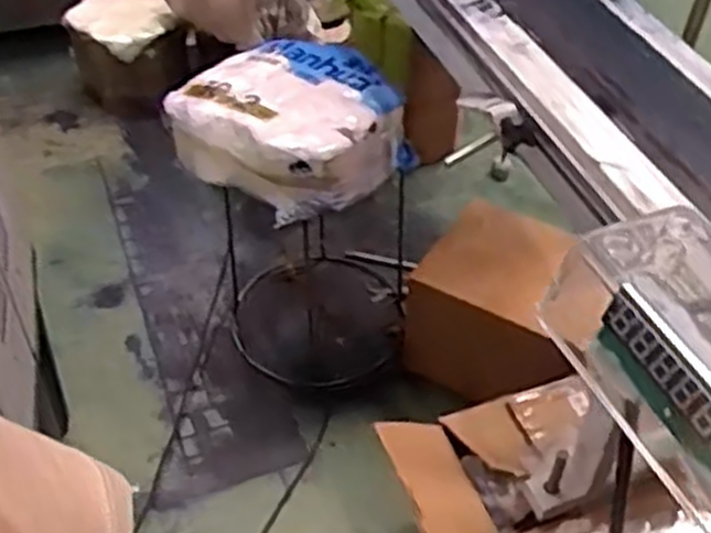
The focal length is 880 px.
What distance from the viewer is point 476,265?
1589 mm

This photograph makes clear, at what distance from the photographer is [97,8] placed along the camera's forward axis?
87.95 inches

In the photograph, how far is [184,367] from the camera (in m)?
1.733

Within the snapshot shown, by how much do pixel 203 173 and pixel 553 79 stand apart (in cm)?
64.2

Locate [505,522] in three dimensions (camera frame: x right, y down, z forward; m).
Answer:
(0.212, 0.363, 1.253)

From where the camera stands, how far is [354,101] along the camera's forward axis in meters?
1.431

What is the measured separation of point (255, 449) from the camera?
1.592m

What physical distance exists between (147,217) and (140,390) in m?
0.507

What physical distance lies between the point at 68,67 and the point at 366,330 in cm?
114.1

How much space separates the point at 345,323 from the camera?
1805mm

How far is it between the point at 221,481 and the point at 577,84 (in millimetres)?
919

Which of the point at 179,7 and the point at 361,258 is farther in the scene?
the point at 179,7

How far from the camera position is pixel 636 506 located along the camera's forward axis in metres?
1.003

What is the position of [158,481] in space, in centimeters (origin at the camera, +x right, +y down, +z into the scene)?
(-34.6, 37.8, 155.0)

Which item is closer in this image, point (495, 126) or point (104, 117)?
point (495, 126)

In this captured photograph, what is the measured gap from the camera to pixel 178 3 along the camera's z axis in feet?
7.336

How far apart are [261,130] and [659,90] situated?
60.1 cm

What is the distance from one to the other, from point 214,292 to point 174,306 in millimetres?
88

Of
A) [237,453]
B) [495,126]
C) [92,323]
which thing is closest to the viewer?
[495,126]

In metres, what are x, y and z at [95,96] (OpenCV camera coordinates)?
(-0.699, -0.457, 2.372)

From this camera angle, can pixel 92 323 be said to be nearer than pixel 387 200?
Yes

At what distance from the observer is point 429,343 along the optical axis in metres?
1.724

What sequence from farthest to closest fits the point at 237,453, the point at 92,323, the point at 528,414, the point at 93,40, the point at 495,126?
the point at 93,40
the point at 92,323
the point at 237,453
the point at 528,414
the point at 495,126
